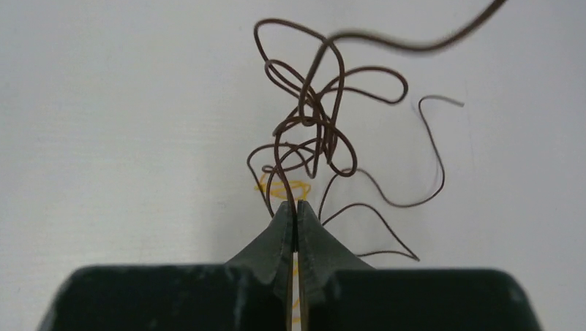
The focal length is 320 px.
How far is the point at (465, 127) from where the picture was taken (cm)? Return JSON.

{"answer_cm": 28.1}

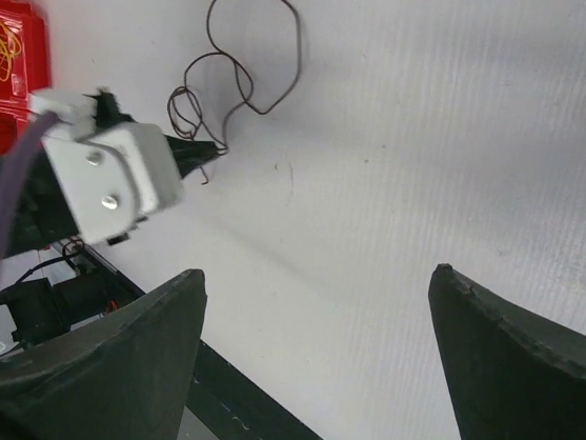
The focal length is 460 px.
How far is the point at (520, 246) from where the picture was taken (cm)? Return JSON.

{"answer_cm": 23.1}

